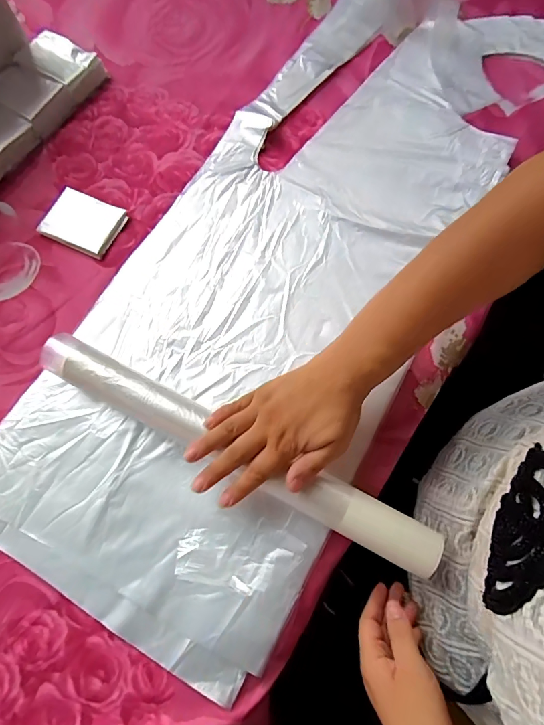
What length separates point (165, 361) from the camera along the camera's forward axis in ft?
1.262

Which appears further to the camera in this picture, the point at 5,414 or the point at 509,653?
the point at 5,414

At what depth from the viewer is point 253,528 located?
326 millimetres

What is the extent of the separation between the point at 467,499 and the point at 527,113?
1.545 ft

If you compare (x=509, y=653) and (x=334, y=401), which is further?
(x=334, y=401)

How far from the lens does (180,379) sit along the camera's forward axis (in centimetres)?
37.8

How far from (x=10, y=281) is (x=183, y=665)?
1.361 ft

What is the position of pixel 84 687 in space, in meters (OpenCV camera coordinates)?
(-0.154, 0.268, 0.295)

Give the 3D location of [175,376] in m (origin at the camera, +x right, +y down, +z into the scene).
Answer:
(-0.096, 0.017, 0.379)

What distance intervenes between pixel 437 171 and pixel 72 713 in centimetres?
62.6

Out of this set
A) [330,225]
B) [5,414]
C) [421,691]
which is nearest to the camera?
[421,691]

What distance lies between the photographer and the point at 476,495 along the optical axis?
12.50 inches

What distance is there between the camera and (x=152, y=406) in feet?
1.112

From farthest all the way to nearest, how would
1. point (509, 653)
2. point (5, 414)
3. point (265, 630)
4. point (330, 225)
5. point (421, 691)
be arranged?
point (330, 225)
point (5, 414)
point (265, 630)
point (421, 691)
point (509, 653)

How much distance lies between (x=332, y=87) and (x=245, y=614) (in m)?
0.592

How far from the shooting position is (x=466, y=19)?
530mm

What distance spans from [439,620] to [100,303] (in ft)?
1.470

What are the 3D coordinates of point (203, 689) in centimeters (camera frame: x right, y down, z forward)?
(-5.5, 26.5, 28.9)

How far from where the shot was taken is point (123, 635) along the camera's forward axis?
0.991 ft

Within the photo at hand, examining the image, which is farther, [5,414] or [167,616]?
[5,414]

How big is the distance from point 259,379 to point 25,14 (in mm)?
624

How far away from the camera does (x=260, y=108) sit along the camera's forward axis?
480 mm

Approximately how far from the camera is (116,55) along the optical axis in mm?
533
